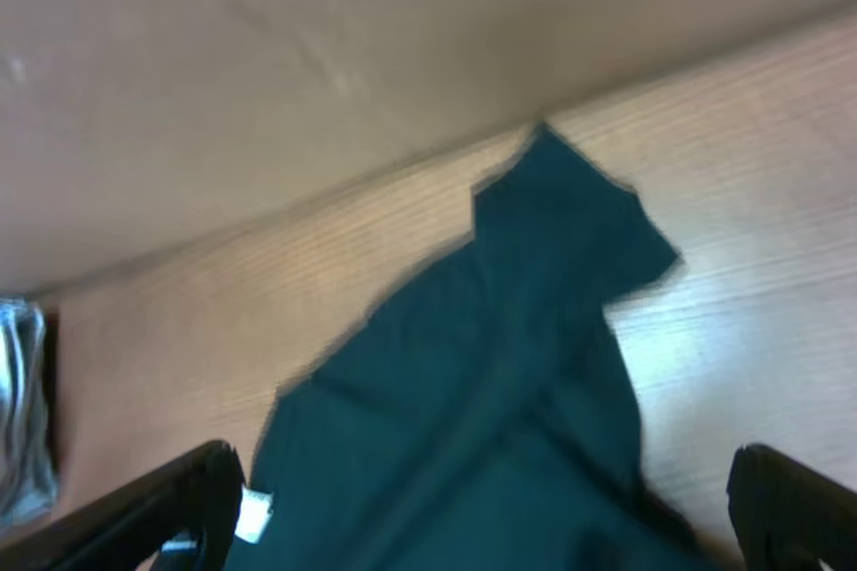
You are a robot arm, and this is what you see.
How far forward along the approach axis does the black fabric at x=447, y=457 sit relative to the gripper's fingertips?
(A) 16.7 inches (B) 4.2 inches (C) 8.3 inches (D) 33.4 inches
(C) 8.3 inches
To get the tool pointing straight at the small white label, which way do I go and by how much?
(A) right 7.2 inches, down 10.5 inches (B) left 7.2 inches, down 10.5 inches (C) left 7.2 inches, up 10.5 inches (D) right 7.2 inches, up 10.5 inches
(B) left 7.2 inches, down 10.5 inches
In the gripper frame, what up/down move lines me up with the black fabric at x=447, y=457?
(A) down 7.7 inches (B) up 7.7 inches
(A) down 7.7 inches
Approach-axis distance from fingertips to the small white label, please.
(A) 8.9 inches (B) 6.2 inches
(A) 8.9 inches
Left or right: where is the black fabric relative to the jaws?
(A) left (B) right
(A) left
